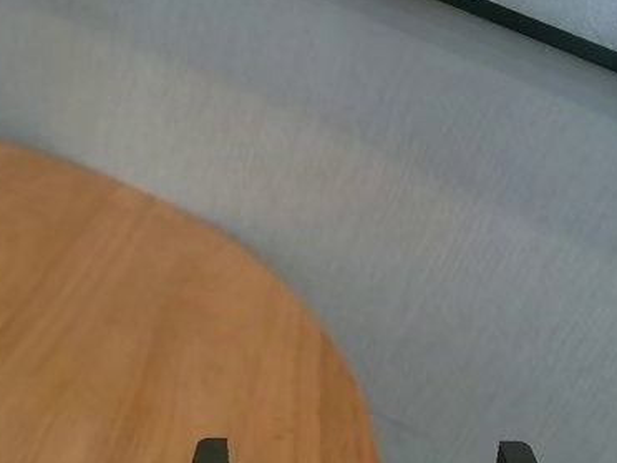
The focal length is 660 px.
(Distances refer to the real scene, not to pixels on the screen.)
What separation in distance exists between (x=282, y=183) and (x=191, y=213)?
0.092 metres

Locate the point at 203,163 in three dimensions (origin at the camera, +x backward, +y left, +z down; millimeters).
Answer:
(-580, 92, -58)

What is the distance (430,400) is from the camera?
593mm

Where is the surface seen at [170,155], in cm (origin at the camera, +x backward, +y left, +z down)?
(-58.6, 12.2, -6.6)

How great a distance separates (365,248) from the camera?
1.847 feet

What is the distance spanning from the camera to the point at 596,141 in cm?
48.3

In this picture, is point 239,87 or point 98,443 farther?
point 239,87

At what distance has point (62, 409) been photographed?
1.107 feet

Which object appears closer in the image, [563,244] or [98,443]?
[98,443]

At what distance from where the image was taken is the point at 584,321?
1.737ft

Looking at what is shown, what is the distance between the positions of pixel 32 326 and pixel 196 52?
0.268 meters

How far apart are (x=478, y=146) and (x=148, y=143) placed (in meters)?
0.284

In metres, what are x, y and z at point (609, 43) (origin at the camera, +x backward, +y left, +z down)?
(-0.446, -0.203, -0.126)

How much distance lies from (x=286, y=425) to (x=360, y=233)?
0.718 ft

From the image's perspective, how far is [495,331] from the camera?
554 millimetres

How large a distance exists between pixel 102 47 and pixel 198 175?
0.435 ft

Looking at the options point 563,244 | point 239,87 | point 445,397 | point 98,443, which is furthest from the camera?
point 445,397

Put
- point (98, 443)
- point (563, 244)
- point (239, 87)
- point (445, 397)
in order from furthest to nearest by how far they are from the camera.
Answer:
point (445, 397), point (239, 87), point (563, 244), point (98, 443)

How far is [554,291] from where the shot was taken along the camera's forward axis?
1.733ft

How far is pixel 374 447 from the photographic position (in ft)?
1.271

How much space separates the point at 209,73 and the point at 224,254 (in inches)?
5.87

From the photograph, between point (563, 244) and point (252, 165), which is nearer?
point (563, 244)

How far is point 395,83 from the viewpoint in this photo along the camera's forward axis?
20.14 inches
